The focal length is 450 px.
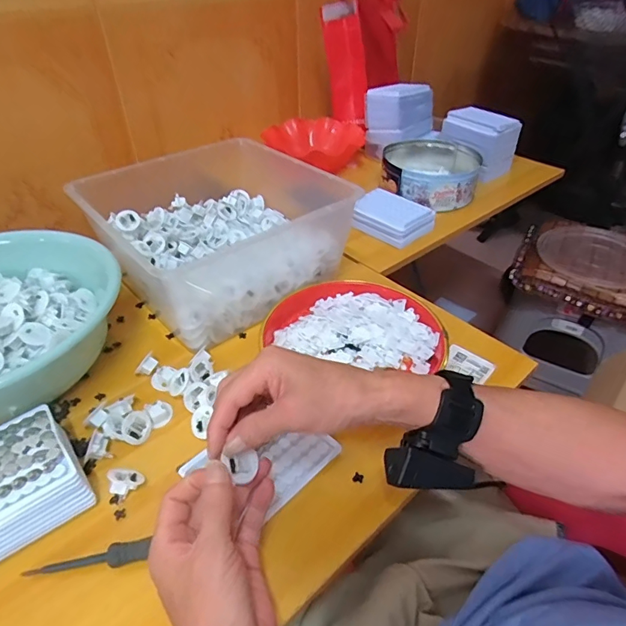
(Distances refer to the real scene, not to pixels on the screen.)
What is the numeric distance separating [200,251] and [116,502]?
341 mm

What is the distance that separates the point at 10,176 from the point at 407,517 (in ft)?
2.637

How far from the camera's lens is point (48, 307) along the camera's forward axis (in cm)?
52.7

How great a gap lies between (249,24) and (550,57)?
855 millimetres

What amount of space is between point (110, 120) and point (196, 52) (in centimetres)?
20.0

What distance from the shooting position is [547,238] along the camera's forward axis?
0.919m

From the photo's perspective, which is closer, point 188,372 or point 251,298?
point 188,372

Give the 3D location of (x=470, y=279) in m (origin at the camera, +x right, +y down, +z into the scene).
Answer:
(0.485, -0.104, 1.390)

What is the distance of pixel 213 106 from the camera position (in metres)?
0.908

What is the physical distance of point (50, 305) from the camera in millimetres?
534

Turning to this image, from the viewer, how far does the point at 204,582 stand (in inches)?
10.90

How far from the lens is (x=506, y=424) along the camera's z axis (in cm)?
35.1

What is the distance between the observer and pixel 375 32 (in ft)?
3.053

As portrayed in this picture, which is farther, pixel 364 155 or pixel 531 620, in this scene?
pixel 364 155

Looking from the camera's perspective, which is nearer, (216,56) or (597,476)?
(597,476)

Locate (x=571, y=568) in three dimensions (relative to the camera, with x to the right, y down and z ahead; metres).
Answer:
(0.214, 0.211, 0.373)

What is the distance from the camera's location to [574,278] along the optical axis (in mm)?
860

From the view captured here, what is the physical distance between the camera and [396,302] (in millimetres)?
598

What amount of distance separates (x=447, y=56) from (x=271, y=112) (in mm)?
697

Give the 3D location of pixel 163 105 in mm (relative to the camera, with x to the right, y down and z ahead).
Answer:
(-283, -391, 852)

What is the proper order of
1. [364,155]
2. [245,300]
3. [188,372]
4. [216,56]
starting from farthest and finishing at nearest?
1. [364,155]
2. [216,56]
3. [245,300]
4. [188,372]

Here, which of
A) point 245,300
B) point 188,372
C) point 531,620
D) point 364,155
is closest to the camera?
point 531,620

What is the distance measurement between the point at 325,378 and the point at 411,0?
1229mm
